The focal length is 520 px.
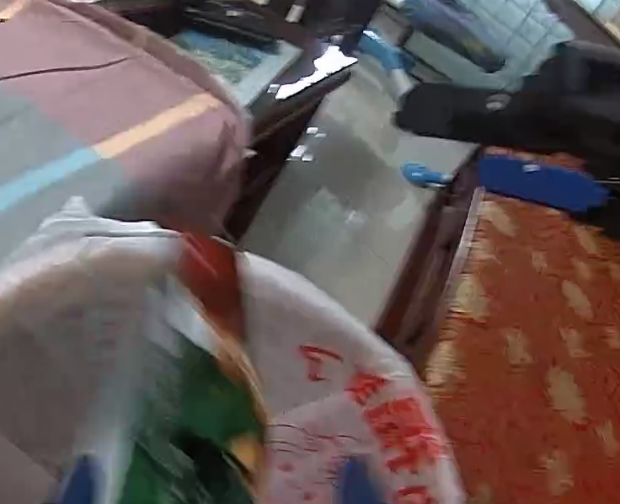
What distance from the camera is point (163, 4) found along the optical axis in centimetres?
46.7

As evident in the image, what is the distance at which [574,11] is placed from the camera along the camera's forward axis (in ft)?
3.52

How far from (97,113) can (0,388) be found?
20.4 cm

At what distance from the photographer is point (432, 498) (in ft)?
0.85

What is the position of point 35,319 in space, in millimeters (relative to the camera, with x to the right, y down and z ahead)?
(-135, 31, 228)

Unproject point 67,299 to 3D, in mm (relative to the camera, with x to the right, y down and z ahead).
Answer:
(-122, 22, 241)

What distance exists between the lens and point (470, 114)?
0.503 feet

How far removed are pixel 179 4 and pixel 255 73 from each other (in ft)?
0.36

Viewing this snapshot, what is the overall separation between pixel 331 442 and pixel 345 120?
4.672 ft

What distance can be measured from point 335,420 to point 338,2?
76.7cm

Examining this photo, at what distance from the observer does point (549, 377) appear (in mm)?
565

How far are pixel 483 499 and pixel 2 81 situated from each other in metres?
0.52

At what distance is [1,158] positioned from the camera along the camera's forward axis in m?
0.27

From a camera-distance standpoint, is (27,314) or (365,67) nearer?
(27,314)

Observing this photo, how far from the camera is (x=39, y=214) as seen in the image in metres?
0.26

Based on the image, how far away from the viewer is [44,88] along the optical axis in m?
0.33

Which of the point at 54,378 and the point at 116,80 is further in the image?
the point at 116,80

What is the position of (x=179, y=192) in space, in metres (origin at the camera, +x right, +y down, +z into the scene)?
(-0.088, -0.042, 0.346)

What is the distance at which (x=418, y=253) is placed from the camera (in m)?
1.09

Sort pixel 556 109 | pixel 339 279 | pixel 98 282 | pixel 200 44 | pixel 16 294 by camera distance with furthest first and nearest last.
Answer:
1. pixel 339 279
2. pixel 200 44
3. pixel 98 282
4. pixel 16 294
5. pixel 556 109

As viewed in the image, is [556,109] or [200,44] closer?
[556,109]

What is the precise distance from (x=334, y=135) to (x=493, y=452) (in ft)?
3.91

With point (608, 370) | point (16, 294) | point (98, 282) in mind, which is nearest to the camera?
point (16, 294)
